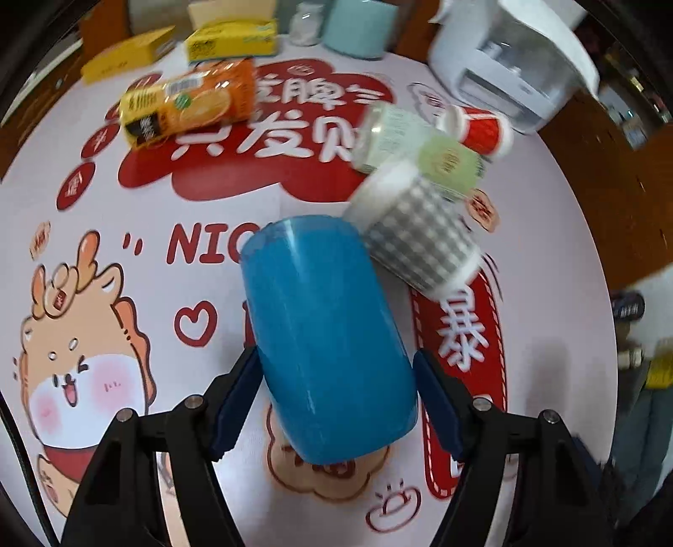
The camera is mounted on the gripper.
* **pixel (151, 394) camera distance (inches):** 4.9
* **pixel (384, 115) camera distance (inches):** 6.2
* **pixel (278, 79) camera distance (inches):** 9.7
